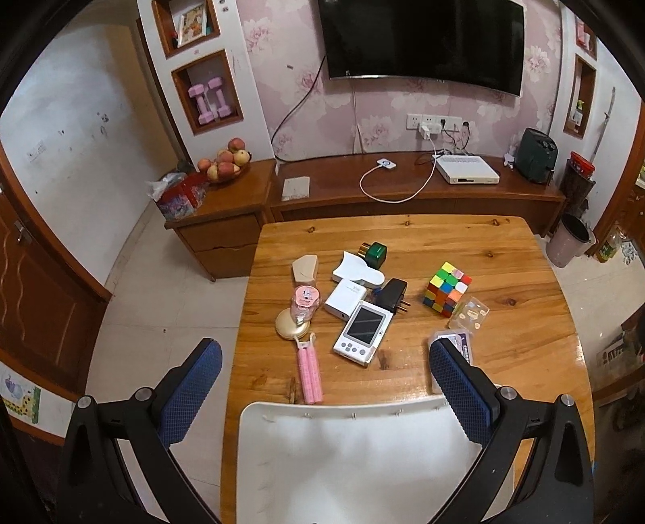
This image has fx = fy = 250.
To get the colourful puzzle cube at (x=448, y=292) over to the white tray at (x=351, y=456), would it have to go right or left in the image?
left
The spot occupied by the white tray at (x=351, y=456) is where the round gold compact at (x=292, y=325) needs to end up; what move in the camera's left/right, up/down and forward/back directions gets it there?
8.3 cm to the right, 16.0 cm down, 11.2 cm back
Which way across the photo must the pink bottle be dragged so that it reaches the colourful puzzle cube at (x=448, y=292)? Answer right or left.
right
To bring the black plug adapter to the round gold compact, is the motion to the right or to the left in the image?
left
